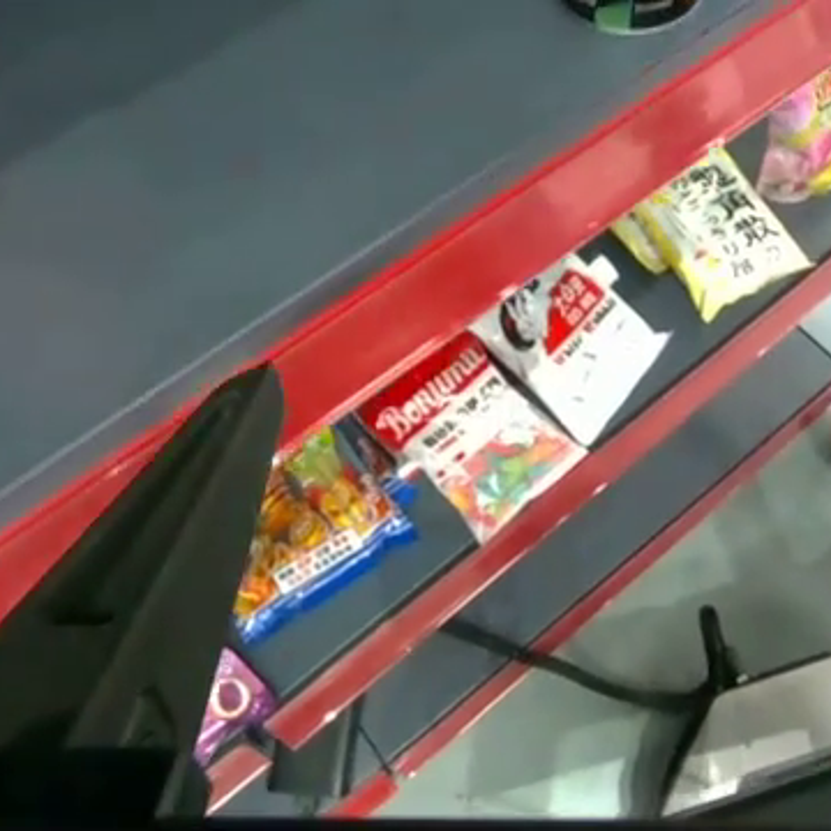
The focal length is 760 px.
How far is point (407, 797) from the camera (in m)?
1.021
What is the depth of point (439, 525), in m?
0.667
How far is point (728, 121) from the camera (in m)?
0.348
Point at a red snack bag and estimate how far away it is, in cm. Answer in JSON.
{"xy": [448, 416], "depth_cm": 67.1}
